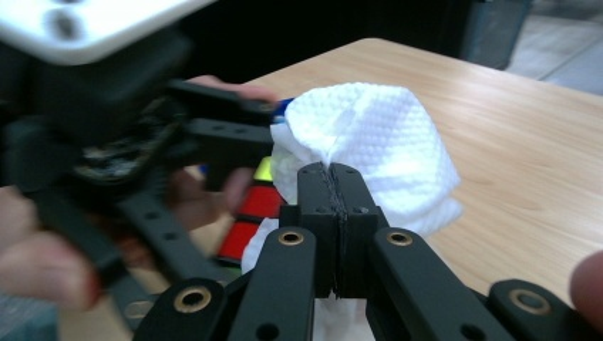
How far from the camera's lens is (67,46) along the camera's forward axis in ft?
0.17

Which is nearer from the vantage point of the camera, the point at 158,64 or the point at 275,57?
the point at 158,64

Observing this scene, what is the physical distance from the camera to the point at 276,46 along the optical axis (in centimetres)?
115.8

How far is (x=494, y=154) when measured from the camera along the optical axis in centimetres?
32.0

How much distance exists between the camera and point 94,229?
0.08 m

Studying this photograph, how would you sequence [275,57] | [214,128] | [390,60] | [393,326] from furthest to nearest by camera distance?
[275,57] → [390,60] → [214,128] → [393,326]

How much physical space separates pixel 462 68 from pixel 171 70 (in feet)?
1.66

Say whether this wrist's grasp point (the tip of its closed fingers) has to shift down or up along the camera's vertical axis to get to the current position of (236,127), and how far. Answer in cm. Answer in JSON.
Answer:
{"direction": "up", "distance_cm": 2.5}

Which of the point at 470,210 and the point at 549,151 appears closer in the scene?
the point at 470,210

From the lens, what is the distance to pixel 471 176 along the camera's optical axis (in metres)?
0.30

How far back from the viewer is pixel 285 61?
1.22m

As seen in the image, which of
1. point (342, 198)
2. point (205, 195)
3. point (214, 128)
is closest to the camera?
point (342, 198)

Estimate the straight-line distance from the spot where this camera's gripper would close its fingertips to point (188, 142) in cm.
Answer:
5.4

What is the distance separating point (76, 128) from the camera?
7.6 cm

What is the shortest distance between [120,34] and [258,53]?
1.13 meters

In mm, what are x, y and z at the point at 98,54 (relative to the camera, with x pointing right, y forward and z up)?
(-38, 58, 22)

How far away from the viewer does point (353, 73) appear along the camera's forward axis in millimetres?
498

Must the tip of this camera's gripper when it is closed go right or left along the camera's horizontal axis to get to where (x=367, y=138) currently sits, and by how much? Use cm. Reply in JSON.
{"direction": "right", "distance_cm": 2.0}

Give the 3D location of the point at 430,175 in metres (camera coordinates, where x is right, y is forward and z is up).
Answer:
(0.053, 0.127, -0.002)

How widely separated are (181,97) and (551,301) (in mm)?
133

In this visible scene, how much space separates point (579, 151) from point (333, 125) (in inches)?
12.68

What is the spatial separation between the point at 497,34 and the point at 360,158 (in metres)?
1.82

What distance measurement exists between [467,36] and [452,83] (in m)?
1.02

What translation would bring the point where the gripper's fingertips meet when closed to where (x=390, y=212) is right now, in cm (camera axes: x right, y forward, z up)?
(2.7, 1.0, -1.0)

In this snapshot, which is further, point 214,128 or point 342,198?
point 214,128

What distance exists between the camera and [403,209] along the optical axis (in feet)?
0.40

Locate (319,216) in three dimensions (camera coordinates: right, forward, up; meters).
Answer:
(0.005, 0.090, -0.013)
